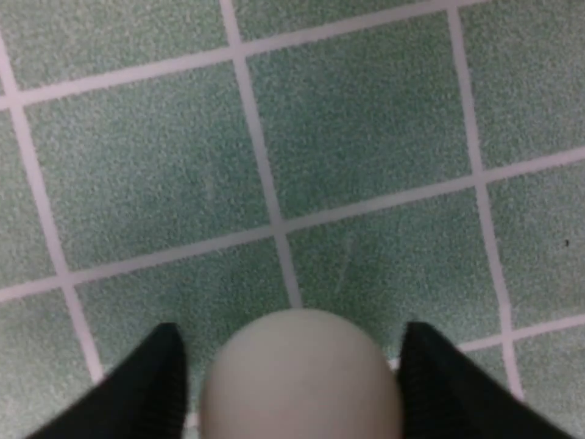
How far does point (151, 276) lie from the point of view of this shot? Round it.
It's 0.12 m away.
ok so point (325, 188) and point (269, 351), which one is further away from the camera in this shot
Point (325, 188), by depth.
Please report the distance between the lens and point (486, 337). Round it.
I'd say 0.14 m.
